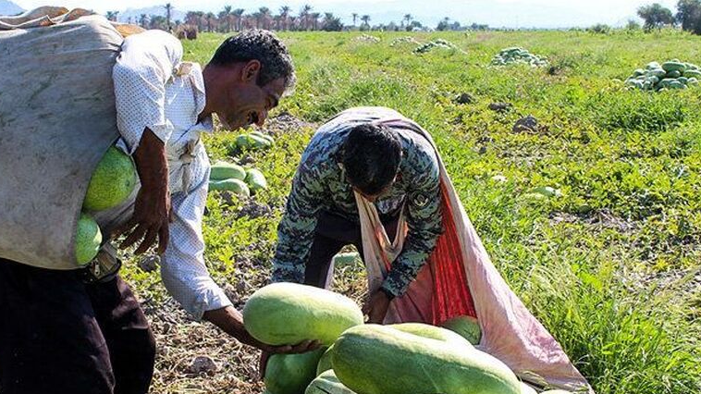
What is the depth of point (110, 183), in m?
2.512
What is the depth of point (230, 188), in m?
7.252
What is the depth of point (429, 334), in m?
2.650
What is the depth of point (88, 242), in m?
2.533
